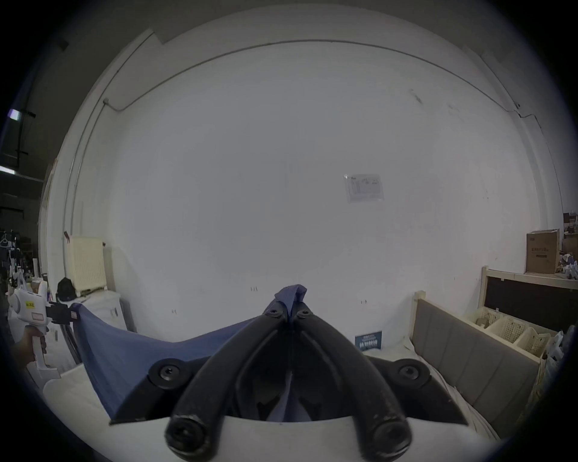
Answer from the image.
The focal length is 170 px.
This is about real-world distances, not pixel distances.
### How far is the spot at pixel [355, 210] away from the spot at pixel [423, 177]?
22.3 inches.

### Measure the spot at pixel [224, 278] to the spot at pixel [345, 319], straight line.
28.8 inches.

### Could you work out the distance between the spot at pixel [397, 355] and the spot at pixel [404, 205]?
34.5 inches.

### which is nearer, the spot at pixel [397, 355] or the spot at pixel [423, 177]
The spot at pixel [397, 355].

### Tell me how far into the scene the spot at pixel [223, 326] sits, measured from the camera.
35.7 inches.

